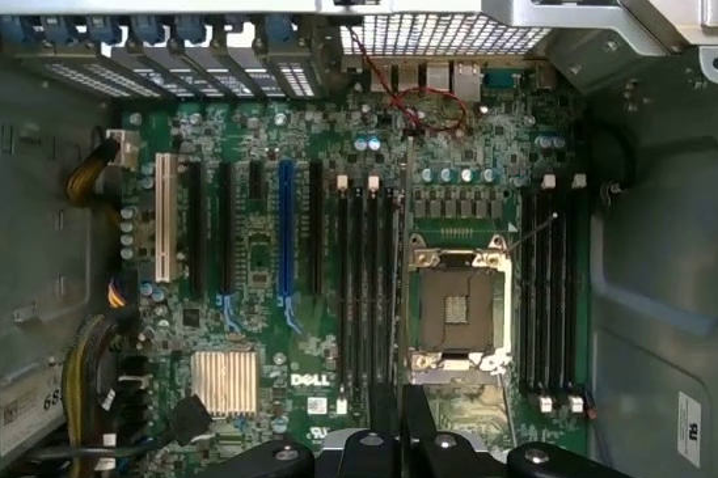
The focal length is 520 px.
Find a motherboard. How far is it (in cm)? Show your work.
Location: (322, 250)
Endpoints: (139, 298), (587, 254)
Apparent span = √((587 - 139)² + (298 - 254)²) = 450 px
True span ≈ 30.9 cm
Distance from the camera = focal length × true span / apparent span = 520 × 30.9 / 450 = 35.7 cm
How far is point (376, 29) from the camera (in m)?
0.270
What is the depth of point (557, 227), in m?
0.352
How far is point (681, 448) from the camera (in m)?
0.251
